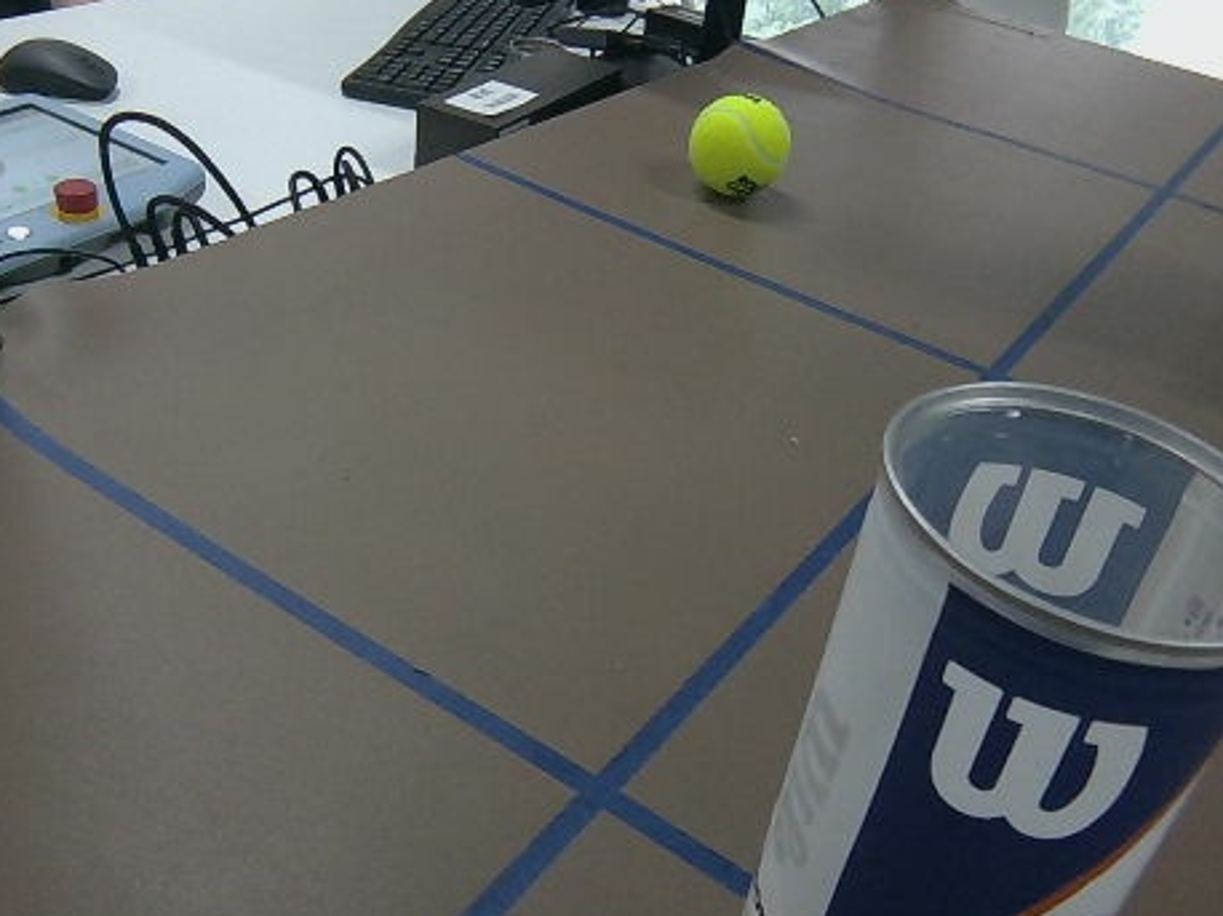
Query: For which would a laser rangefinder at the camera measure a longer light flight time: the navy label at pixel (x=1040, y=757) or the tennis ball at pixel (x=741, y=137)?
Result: the tennis ball
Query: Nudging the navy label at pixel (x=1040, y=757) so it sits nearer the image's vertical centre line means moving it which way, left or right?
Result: left
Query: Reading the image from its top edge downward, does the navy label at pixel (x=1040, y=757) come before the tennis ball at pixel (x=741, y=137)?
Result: no
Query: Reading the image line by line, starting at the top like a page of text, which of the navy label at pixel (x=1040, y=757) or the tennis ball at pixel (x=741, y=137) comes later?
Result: the navy label
